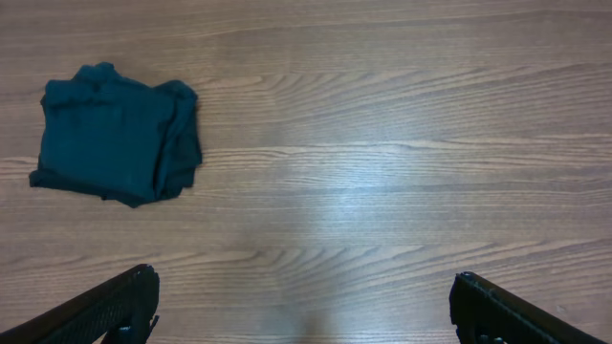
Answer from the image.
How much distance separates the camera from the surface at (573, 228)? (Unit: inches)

~18.4 in

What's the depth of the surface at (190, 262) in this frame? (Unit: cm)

~47.2 cm

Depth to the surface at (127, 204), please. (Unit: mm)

~482 mm

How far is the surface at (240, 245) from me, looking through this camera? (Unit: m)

~0.475 m

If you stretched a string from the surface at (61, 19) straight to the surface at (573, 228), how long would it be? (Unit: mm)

~917 mm

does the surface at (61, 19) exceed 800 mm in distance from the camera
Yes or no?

No

